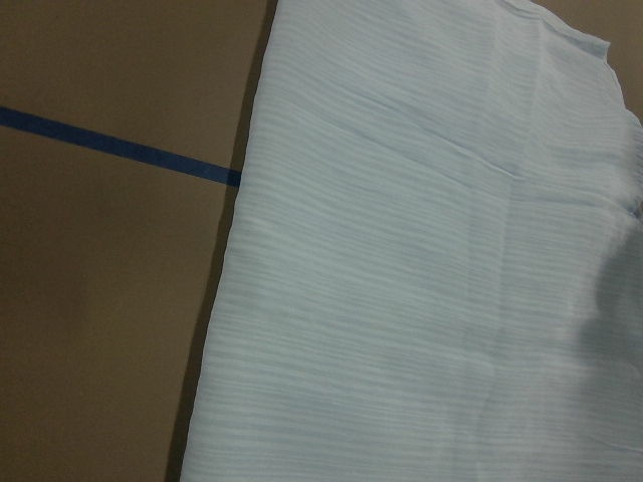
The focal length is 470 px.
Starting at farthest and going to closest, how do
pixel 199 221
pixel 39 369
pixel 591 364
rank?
pixel 591 364
pixel 199 221
pixel 39 369

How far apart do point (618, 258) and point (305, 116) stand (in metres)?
0.278

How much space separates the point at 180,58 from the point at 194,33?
0.020 metres

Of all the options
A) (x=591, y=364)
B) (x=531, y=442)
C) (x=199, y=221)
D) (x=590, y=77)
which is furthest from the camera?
(x=590, y=77)

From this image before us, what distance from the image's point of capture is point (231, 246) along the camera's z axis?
0.272 meters

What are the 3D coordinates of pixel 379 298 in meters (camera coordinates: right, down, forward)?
(0.037, 0.035, 0.301)

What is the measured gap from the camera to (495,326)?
0.326 meters

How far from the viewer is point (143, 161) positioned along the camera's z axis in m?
0.263

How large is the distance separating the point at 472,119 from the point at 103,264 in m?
0.270

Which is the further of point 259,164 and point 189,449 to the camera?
point 259,164

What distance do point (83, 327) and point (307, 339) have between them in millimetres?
122

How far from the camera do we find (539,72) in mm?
381

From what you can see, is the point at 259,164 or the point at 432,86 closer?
the point at 259,164

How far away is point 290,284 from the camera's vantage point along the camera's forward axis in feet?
0.919

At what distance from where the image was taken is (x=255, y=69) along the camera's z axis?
296mm

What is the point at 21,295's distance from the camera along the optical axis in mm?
232

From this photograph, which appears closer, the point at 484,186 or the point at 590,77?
the point at 484,186

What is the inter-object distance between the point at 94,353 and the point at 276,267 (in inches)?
4.18

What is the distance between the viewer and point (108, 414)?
238 millimetres

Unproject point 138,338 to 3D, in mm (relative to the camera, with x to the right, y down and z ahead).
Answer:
(-98, 51, 248)

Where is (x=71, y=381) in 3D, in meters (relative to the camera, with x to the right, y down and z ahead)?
(-0.126, 0.069, 0.234)

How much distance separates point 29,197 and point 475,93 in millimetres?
304

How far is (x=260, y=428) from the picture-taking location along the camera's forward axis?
263 mm
